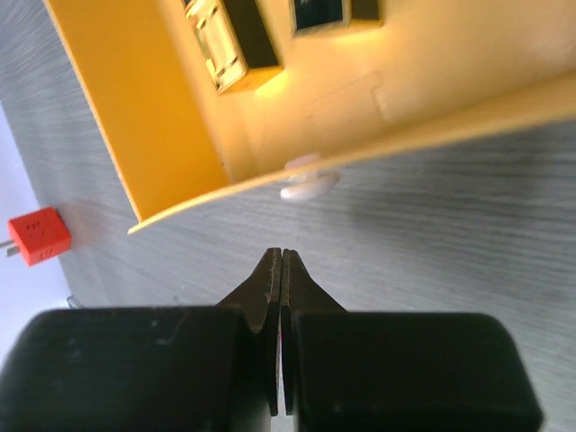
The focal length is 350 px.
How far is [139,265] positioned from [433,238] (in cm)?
31.4

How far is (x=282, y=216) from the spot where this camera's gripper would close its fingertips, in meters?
0.045

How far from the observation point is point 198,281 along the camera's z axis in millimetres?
283

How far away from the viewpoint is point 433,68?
0.116 meters

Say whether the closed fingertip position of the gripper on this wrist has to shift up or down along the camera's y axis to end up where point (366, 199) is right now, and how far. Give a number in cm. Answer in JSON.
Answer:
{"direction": "up", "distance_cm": 2.5}

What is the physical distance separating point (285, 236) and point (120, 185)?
0.214m

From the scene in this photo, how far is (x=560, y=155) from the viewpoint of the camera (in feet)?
0.332

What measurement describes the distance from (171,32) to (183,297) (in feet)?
0.706

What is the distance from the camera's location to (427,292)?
145mm

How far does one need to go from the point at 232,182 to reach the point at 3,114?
1.914 ft

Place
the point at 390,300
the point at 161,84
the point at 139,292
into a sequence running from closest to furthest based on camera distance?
the point at 390,300
the point at 161,84
the point at 139,292

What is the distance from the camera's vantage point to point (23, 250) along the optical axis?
497mm

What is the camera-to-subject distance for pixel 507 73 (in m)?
0.103

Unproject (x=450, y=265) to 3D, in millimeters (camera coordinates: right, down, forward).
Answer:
(62, 19, 134)

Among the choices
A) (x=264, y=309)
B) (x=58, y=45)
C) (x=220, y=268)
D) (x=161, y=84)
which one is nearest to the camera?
(x=264, y=309)

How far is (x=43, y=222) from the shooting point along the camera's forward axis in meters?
0.518

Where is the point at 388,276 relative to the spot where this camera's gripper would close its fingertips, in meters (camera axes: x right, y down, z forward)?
(0.047, 0.009, 0.007)

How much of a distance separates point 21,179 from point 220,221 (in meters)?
0.559

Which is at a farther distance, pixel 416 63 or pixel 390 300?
pixel 390 300

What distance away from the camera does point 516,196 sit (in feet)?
0.368

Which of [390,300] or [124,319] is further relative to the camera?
[390,300]

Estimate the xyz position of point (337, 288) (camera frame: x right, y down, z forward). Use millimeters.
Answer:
(24, 37, 180)

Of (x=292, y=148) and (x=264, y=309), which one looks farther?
(x=292, y=148)

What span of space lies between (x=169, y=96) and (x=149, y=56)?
22 mm

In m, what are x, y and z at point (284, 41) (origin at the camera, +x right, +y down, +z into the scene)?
(-0.002, -0.075, 0.152)

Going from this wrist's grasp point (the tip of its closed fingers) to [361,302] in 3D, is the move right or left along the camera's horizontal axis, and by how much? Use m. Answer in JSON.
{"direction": "right", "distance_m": 0.038}

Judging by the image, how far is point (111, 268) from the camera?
1.428 feet
